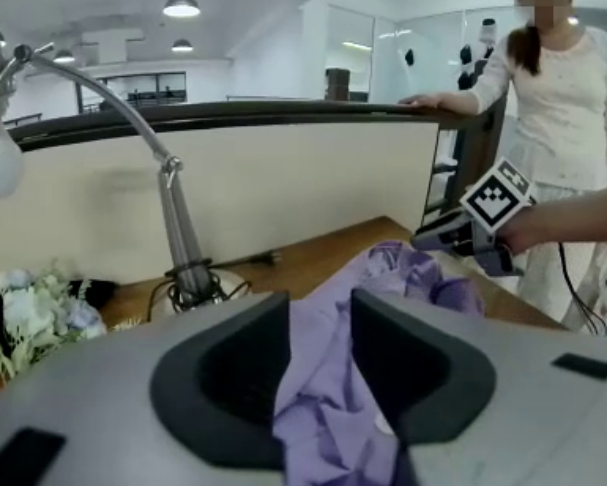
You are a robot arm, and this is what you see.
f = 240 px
**Give me the range from the camera to the surface at (x=322, y=81). In centimeters, please. Answer in JSON.**
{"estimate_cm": 265.8}

**Estimate the camera's range to the surface at (x=276, y=114). In centimeters, please. Answer in JSON.**
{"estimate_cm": 37.4}

**What's the difference between how far the surface at (x=459, y=35) is and how far the surface at (x=358, y=182) is from the camera? In centimeters, please. Answer in JSON.**
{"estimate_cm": 143.2}

**What distance separates the surface at (x=276, y=114) from the surface at (x=322, y=81)? In centimeters, please. Answer in JSON.**
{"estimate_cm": 299.0}

**How far does the camera sit from the surface at (x=409, y=220)? In centimeters, please. Answer in JSON.**
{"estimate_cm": 68.9}

**What's farther from the viewpoint: the surface at (x=287, y=62) or the surface at (x=298, y=327)? Answer in JSON.**
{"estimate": "surface at (x=287, y=62)"}

